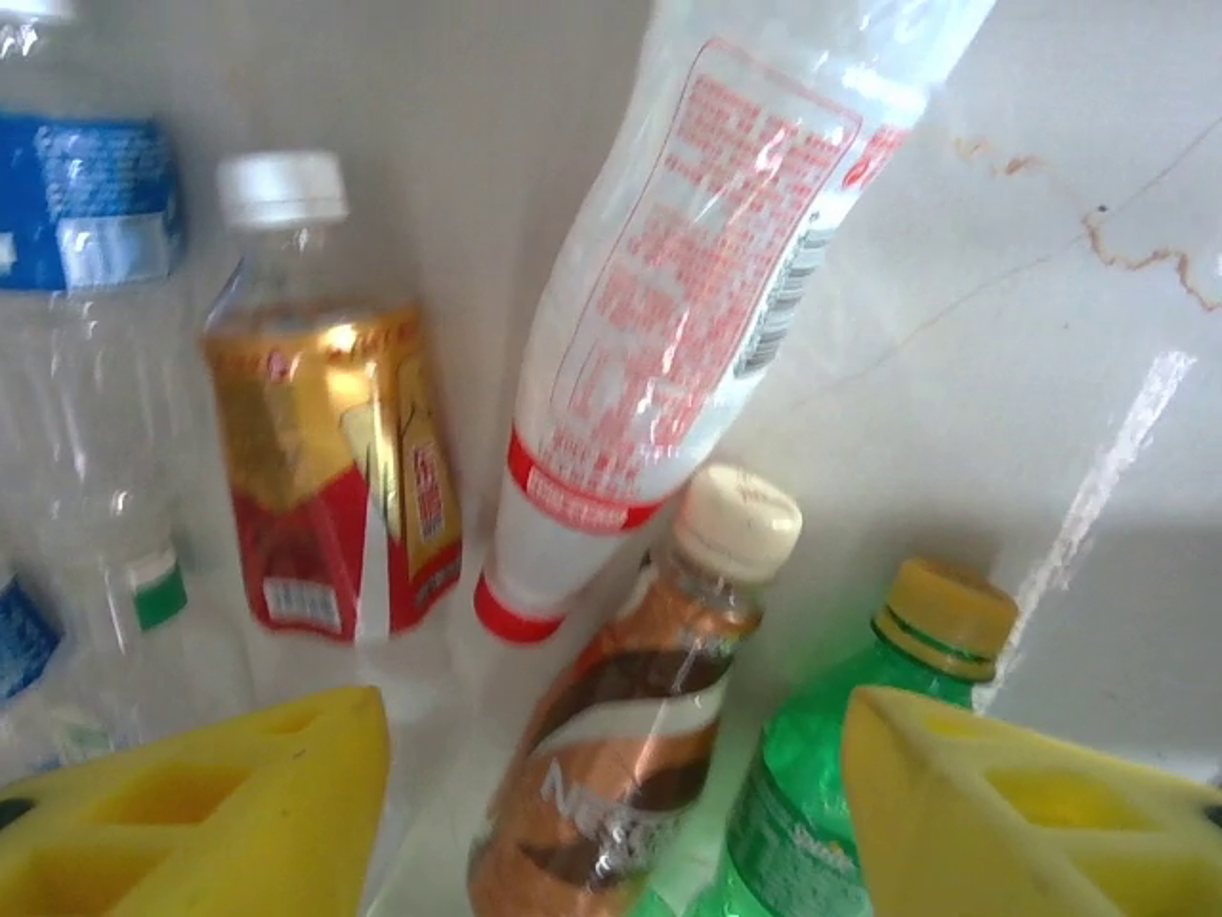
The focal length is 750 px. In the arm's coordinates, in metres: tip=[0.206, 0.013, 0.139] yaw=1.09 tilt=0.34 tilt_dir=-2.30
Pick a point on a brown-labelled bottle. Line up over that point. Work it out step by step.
Brown-labelled bottle: pixel (583, 755)
Spot straight below the gripper: (769, 416)
Error right in the picture: about -0.036 m
Error up in the picture: about -0.085 m
Picture right, in the arm's axes = (cos(yaw), sin(yaw)) = (cos(1.09), sin(1.09)) = (0.462, 0.887)
Picture up, in the arm's axes = (-sin(yaw), cos(yaw)) = (-0.887, 0.462)
Move = error right * picture right + error up * picture up = -0.036 * (0.462, 0.887) + (-0.085) * (-0.887, 0.462) = (0.059, -0.071) m
Target = tip + move = (0.206, 0.013) + (0.059, -0.071) = (0.265, -0.058) m
Length of the move = sqrt(0.059^2 + (-0.071)^2) = 0.092 m
Lined up already (within 0.02 m)? 0.092 >= 0.02, so no
